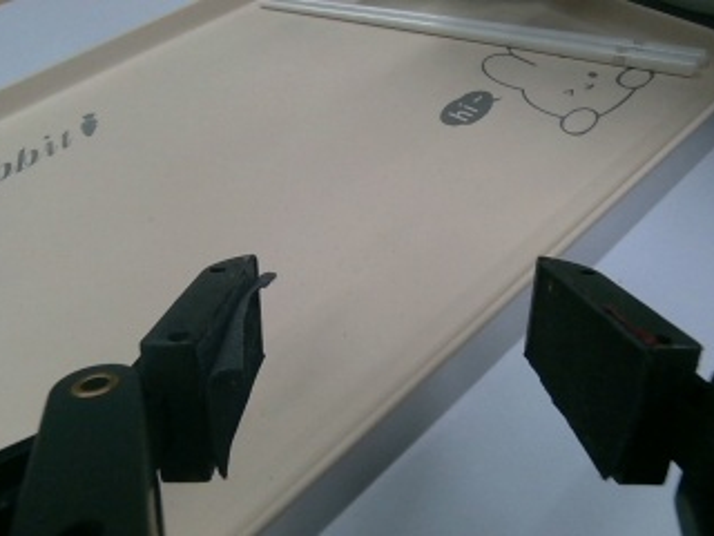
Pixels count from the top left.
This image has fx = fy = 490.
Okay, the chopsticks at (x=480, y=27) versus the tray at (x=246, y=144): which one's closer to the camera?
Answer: The tray.
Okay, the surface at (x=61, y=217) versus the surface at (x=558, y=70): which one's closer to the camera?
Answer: The surface at (x=61, y=217).
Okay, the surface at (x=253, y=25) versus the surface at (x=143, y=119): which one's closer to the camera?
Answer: The surface at (x=143, y=119).
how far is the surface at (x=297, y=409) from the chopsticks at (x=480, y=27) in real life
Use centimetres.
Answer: Roughly 27.6 centimeters.
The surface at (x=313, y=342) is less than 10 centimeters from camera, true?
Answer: No.
